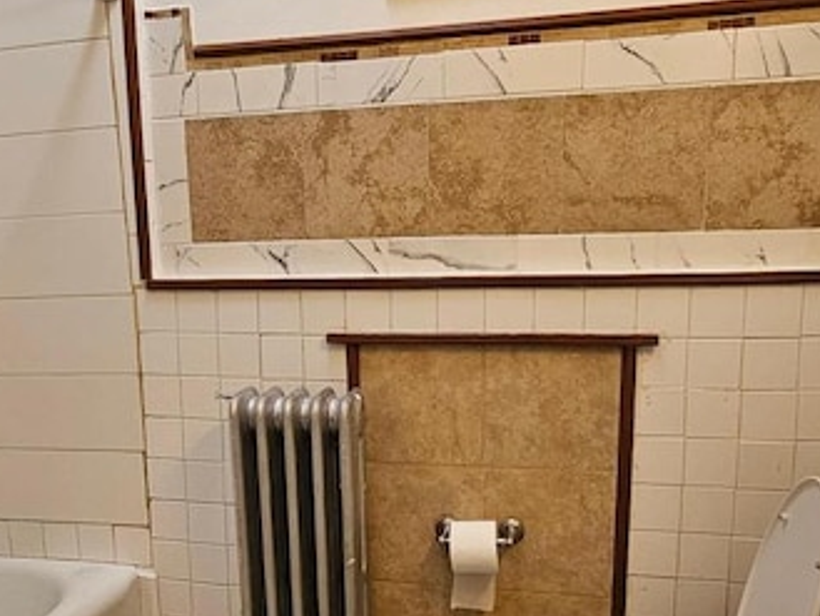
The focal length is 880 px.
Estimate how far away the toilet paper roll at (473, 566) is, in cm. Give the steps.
Opposite edges: (473, 519), (473, 612)
Real span ≈ 19.7 cm
Span in the image = 612 − 519 = 93 px
Depth = focal length × real span ÷ span in the image = 880 × 19.7 ÷ 93 = 186.4 cm
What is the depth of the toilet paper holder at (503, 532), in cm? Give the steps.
Opposite edges: (434, 534), (524, 536)
Real span ≈ 19.8 cm
Span in the image = √((524 − 434)² + (536 − 534)²) = 90 px
Depth = focal length × real span ÷ span in the image = 880 × 19.8 ÷ 90 = 193.6 cm
